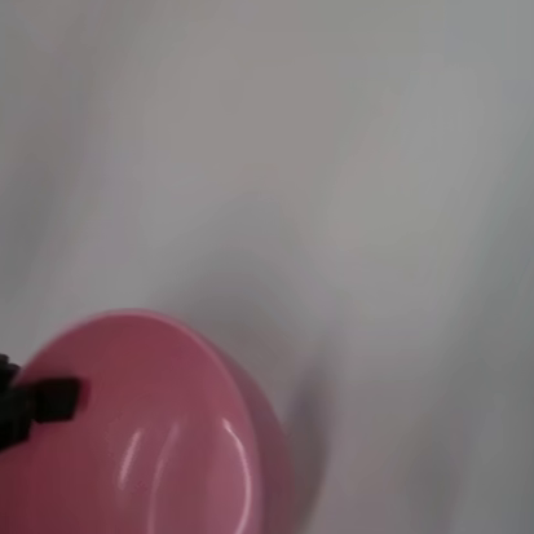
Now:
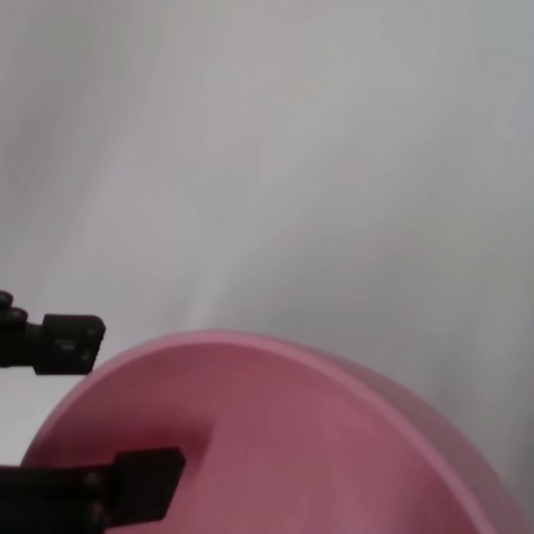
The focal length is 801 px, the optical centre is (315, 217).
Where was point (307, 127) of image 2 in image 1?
[237, 188]
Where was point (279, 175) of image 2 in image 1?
[218, 227]
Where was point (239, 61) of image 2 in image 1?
[186, 140]
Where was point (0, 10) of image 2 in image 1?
[4, 109]
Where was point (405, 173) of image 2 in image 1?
[309, 220]
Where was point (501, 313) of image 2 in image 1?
[378, 322]
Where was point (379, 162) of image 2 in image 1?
[291, 212]
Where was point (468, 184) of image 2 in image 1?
[354, 225]
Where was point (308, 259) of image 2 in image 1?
[240, 291]
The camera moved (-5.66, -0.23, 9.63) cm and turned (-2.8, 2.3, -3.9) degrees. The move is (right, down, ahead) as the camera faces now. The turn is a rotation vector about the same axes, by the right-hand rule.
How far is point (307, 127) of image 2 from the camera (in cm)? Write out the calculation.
Match in image 1: (237, 188)
Lens distortion: small
Without the rotation = (237, 188) rotated by (2.8, -2.3, 3.9) degrees = (208, 142)
Parallax in x = 208 - 307 = -99 px
Pixels from centre = 208 - 315 = -107 px
Depth = (focal length * move right - pixels from centre * move ahead) / parallax = (801 * (-5.66) - (-107) * 9.63) / (-99) = (-4533.66 - (-1030.41)) / (-99) = -3503.25 / (-99) = 35.4 cm
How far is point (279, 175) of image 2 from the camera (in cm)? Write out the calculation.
Match in image 1: (218, 227)
Lens distortion: small
Without the rotation = (218, 227) rotated by (2.8, -2.3, 3.9) degrees = (186, 180)
Parallax in x = 186 - 279 = -93 px
Pixels from centre = 186 - 315 = -129 px
Depth = (focal length * move right - pixels from centre * move ahead) / parallax = (801 * (-5.66) - (-129) * 9.63) / (-93) = (-4533.66 - (-1242.27)) / (-93) = -3291.39 / (-93) = 35.4 cm
